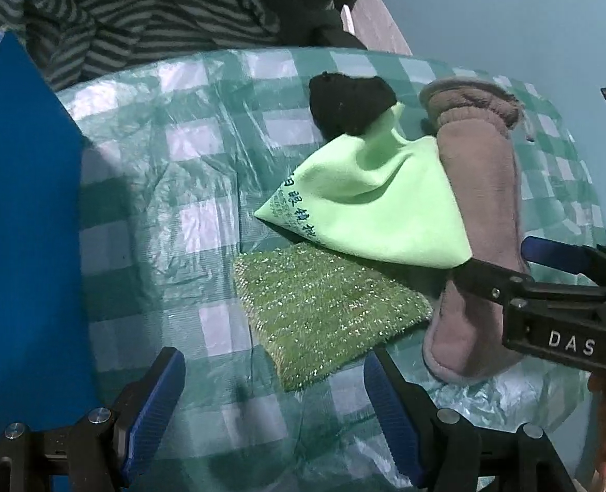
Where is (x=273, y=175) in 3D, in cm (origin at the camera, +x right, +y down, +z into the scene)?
(-1.8, -4.4, 19.7)

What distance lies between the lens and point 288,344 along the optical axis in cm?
15.9

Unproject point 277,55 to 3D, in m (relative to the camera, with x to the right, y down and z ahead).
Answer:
(-0.016, -0.154, 0.222)

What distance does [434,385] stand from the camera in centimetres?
19.0

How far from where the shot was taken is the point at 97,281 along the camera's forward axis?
0.522 ft

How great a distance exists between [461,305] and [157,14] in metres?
0.457

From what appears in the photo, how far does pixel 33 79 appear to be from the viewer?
10.0 centimetres

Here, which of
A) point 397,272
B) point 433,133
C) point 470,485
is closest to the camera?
point 470,485

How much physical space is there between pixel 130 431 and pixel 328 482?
0.157 m

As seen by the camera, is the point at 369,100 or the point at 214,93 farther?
the point at 214,93

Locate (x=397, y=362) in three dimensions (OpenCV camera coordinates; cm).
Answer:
(6.2, 7.4, 18.8)

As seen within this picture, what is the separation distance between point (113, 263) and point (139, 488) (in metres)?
0.144

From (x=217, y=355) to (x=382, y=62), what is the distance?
269mm

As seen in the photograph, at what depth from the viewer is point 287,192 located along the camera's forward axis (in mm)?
161

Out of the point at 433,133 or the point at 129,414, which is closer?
the point at 129,414

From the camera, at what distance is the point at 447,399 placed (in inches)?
7.49

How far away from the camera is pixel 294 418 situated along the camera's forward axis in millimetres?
167

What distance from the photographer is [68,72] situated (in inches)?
11.18

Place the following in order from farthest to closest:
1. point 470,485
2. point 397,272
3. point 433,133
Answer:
1. point 433,133
2. point 397,272
3. point 470,485

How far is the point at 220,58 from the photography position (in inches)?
8.27

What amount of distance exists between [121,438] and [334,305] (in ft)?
0.423
